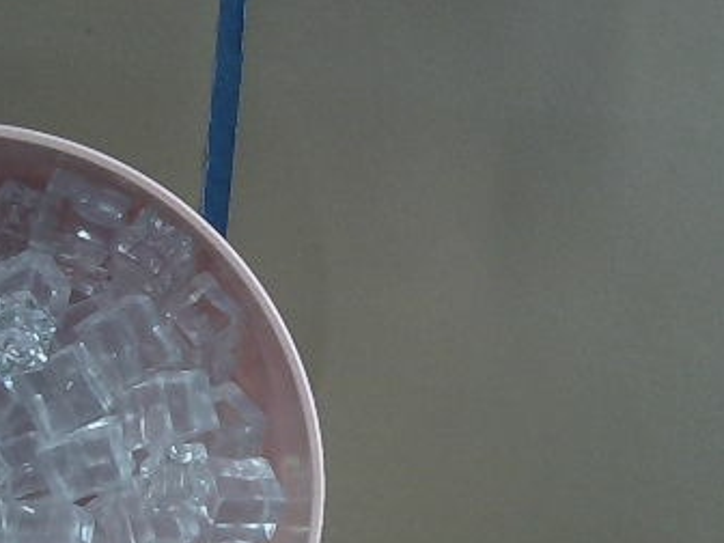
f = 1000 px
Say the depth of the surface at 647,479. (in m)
0.38 m
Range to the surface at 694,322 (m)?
0.38 m
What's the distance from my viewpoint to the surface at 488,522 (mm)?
376 mm
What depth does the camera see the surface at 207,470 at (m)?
0.31 m
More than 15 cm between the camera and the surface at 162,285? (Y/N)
Y
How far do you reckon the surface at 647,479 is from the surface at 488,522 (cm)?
6 cm
